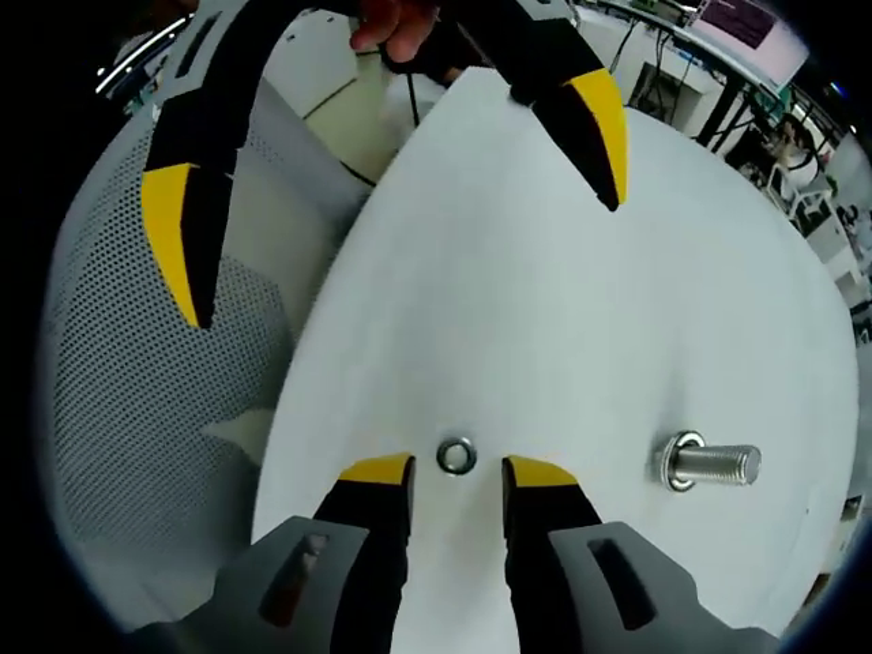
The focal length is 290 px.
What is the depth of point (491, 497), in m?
0.12
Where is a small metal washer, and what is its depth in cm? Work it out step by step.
Location: (455, 442)
Endpoints: (436, 455), (476, 455)
Apparent span = 476 - 436 = 40 px
Real span ~ 1.9 cm
Distance = focal length * real span / apparent span = 290 * 1.9 / 40 = 13.8 cm
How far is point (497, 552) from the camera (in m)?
0.11
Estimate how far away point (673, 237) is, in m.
0.16
